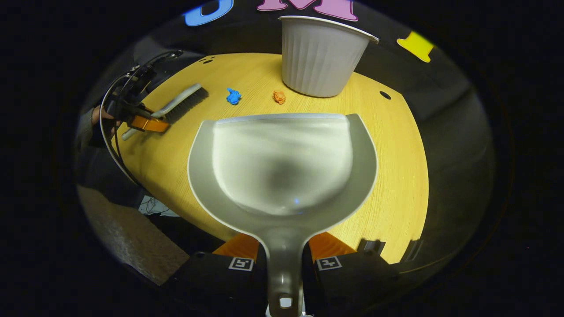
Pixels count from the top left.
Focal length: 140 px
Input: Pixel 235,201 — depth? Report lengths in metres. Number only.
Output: 0.154
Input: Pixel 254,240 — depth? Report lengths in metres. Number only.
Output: 0.103
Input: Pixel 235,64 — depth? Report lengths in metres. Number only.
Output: 0.423
